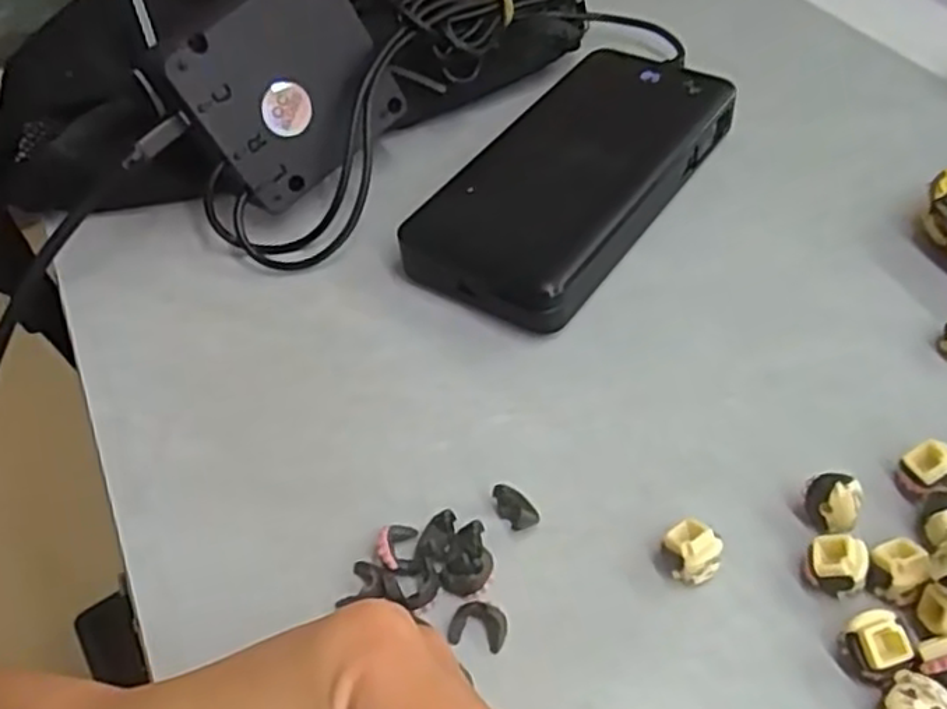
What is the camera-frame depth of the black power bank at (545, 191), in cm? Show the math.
Opposite edges: (454, 299), (687, 69)
Real span parallel to the image plane ~ 13.6 cm
Apparent span = sqrt((687 - 454)**2 + (299 - 69)**2) = 327 px
Focal length ~ 860 px
Depth = focal length * real span / apparent span = 860 * 13.6 / 327 = 35.8 cm
